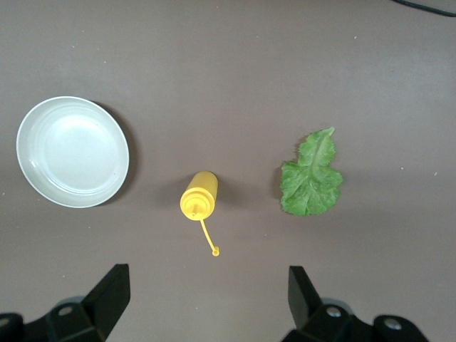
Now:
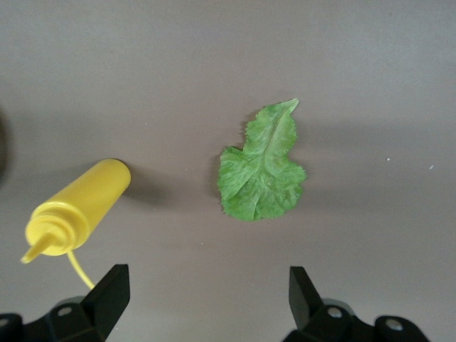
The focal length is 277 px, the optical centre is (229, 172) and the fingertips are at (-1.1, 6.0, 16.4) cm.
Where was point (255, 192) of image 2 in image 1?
[305, 193]
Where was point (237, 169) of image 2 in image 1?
[294, 176]
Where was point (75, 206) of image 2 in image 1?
[207, 190]
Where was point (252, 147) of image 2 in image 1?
[303, 161]
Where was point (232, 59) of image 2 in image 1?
[288, 102]
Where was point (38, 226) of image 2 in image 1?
[190, 201]
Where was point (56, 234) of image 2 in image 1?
[200, 205]
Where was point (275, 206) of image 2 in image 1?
[320, 204]
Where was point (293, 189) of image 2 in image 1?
[333, 191]
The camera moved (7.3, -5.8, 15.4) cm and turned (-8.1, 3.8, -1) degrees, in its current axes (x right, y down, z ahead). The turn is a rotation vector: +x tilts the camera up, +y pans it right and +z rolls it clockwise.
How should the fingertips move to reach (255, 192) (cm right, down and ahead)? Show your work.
Same point in image 1: (305, 193)
Lens distortion: small
With the camera's turn undone = (305, 193) rotated by (8.1, -3.8, 1) degrees = (285, 155)
Disparity in y = 155 - 192 = -37 px
Pixels from centre = 155 - 172 = -17 px
Depth = (focal length × move down - pixels from centre × move ahead) / disparity = (277 × (-5.8) - (-17) × 15.4) / (-37) = (-1606.6 - (-261.8)) / (-37) = -1344.8 / (-37) = 36.3 cm
Right of the camera = (x - centre x) × depth / focal length = (255 - 229) × 36.3 / 277 = 3.4 cm
Down from the camera = (y - centre y) × depth / focal length = (192 - 172) × 36.3 / 277 = 2.6 cm
Offset = (right, down, depth) - fingertips = (3.4, 2.6, 36.3) - (-1.1, 6.0, 16.4) = (4.5, -3.4, 19.9) cm
Would the fingertips close on that exact spot? no
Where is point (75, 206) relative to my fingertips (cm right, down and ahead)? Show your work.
Same point in image 1: (207, 190)
Lens distortion: small
With the camera's turn undone = (207, 190) rotated by (8.1, -3.8, 1) degrees = (188, 150)
Disparity in x = 188 - 75 = 113 px
Pixels from centre = 188 - 229 = -41 px
Depth = (focal length × move right - pixels from centre × move ahead) / disparity = (277 × 7.3 - (-41) × 15.4) / 113 = (2022.1 - (-631.4)) / 113 = 2653.5 / 113 = 23.5 cm
Right of the camera ≈ -13.3 cm
Down from the camera ≈ 2.9 cm
Offset = (right, down, depth) - fingertips = (-13.3, 2.9, 23.5) - (-1.1, 6.0, 16.4) = (-12.2, -3.1, 7.1) cm
Would the fingertips close on that exact spot? no
